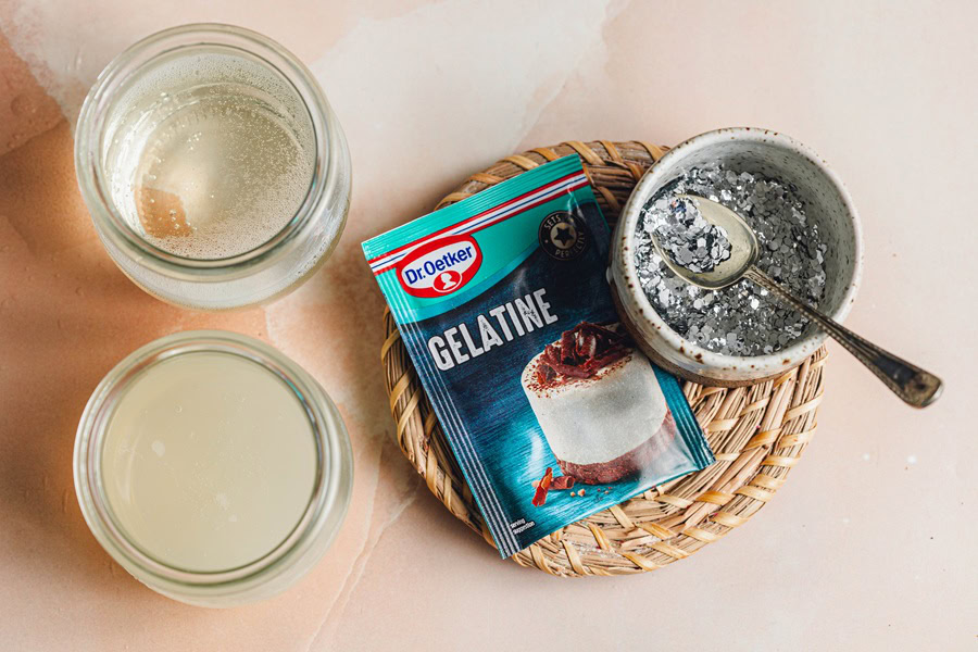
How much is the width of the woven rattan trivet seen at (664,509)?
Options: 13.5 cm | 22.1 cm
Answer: 13.5 cm
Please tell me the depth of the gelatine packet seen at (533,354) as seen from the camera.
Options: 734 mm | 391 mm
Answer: 391 mm
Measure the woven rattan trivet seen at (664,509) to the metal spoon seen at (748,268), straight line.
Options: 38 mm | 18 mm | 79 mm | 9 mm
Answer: 79 mm
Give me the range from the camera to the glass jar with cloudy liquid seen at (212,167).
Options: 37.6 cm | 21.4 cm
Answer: 37.6 cm
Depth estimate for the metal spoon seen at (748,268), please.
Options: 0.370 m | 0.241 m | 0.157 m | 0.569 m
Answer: 0.370 m
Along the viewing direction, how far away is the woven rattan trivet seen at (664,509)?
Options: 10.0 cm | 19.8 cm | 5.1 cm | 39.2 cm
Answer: 39.2 cm
